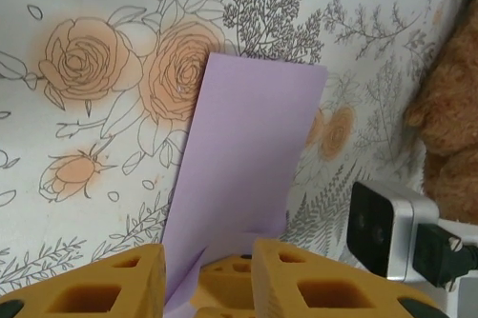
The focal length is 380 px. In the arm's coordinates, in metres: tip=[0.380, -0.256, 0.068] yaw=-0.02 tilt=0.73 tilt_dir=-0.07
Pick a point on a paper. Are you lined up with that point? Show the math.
Paper: pixel (257, 106)
Spot straight below the gripper: (98, 166)
Offset right in the picture ≈ 0.082 m
Offset up in the picture ≈ -0.003 m
Picture right, in the arm's axes = (cos(yaw), sin(yaw)) = (cos(-0.02), sin(-0.02)) = (1.000, -0.020)
Picture up, in the arm's axes = (-sin(yaw), cos(yaw)) = (0.020, 1.000)
Move = offset right * picture right + offset up * picture up = 0.082 * (1.000, -0.020) + (-0.003) * (0.020, 1.000) = (0.082, -0.005) m
Target = tip + move = (0.380, -0.256) + (0.082, -0.005) = (0.462, -0.261) m
Distance to move = sqrt(0.082^2 + (-0.005)^2) = 0.082 m
Lined up (within 0.02 m)? 0.082 >= 0.02, so no
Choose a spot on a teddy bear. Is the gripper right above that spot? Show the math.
Teddy bear: pixel (458, 111)
Spot straight below the gripper: (98, 166)
Offset right in the picture ≈ 0.279 m
Offset up in the picture ≈ -0.059 m, after correcting for the viewing angle (in raw pixels, the point is above the landing spot)
Picture right, in the arm's axes = (cos(yaw), sin(yaw)) = (cos(-0.02), sin(-0.02)) = (1.000, -0.020)
Picture up, in the arm's axes = (-sin(yaw), cos(yaw)) = (0.020, 1.000)
Move = offset right * picture right + offset up * picture up = 0.279 * (1.000, -0.020) + (-0.059) * (0.020, 1.000) = (0.278, -0.065) m
Target = tip + move = (0.380, -0.256) + (0.278, -0.065) = (0.658, -0.321) m
Distance to move = sqrt(0.278^2 + (-0.065)^2) = 0.285 m
Lined up (within 0.02 m)? 0.285 >= 0.02, so no
